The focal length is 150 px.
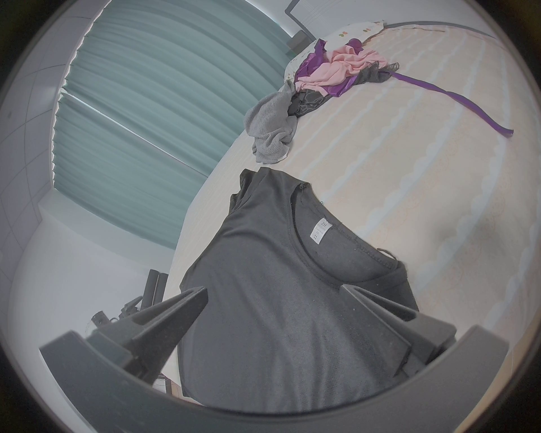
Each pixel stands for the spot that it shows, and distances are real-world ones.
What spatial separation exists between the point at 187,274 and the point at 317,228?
0.54 m

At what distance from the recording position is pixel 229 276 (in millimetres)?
288

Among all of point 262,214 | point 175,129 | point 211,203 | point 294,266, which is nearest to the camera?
point 294,266

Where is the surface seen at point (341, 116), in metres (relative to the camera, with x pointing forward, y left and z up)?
(0.250, -0.149, 0.208)

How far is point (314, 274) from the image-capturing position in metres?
0.16

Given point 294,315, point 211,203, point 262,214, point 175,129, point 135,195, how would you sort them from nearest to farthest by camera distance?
point 294,315 < point 262,214 < point 211,203 < point 175,129 < point 135,195

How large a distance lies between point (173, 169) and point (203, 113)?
28.86 inches

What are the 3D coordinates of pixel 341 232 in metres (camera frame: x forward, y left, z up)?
(0.162, -0.085, -0.019)

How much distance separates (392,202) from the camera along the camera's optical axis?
0.13 m

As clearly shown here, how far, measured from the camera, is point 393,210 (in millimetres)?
126

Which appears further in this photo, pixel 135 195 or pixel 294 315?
pixel 135 195

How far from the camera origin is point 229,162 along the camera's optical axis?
833mm

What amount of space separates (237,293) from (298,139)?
37.1cm

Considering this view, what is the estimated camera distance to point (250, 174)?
1.338 ft

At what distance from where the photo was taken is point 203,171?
160.4 centimetres

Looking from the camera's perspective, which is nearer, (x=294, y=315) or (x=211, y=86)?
(x=294, y=315)

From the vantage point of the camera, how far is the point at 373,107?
0.634 feet

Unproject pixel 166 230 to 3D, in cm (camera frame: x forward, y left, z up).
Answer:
(206.7, 168.9, -23.7)

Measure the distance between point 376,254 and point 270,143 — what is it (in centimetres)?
30.5

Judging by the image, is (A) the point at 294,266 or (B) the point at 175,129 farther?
(B) the point at 175,129

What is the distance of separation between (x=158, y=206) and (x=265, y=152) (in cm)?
210.7

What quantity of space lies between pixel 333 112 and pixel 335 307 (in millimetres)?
373

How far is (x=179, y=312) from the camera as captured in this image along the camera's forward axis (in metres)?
0.06
